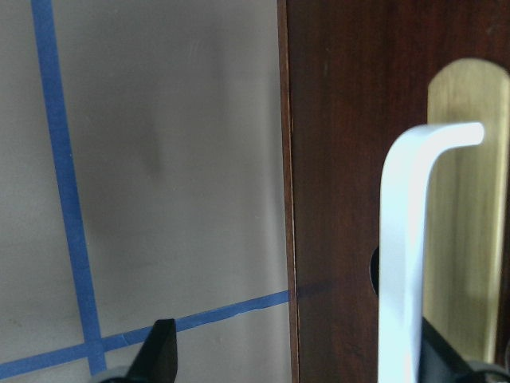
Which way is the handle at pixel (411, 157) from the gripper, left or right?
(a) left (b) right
b
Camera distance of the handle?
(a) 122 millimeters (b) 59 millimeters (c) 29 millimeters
a
